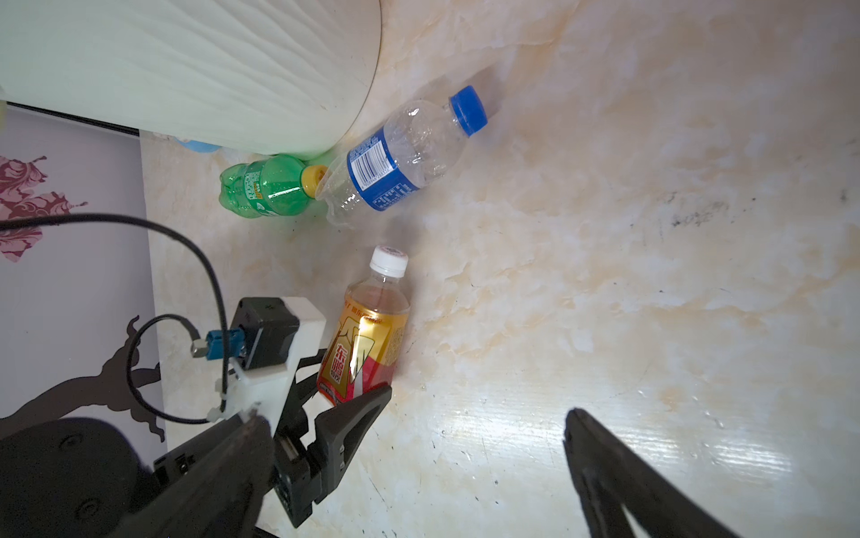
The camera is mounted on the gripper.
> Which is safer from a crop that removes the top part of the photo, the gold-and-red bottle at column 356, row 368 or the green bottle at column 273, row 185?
the gold-and-red bottle
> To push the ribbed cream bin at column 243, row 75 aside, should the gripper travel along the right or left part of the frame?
left
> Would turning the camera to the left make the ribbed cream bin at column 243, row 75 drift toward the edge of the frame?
no
